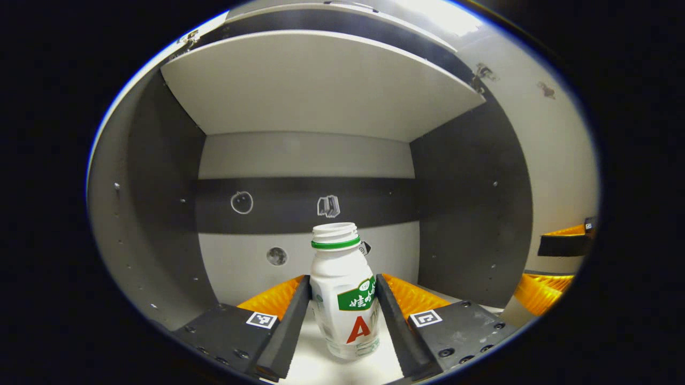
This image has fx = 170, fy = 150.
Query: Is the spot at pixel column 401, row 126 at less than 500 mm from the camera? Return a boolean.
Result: True
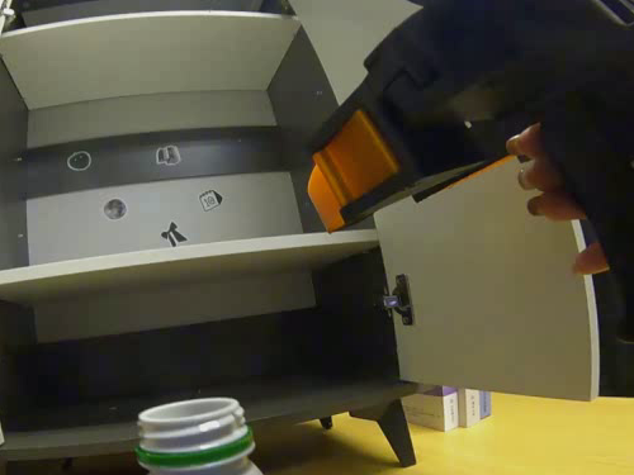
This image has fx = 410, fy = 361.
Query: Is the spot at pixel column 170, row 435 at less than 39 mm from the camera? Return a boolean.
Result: False
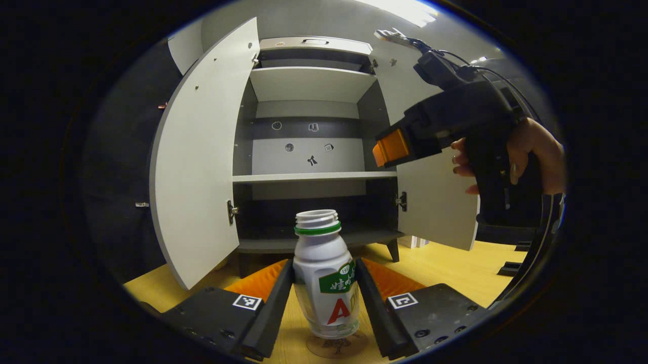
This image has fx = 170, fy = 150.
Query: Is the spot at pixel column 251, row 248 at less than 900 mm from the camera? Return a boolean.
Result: True
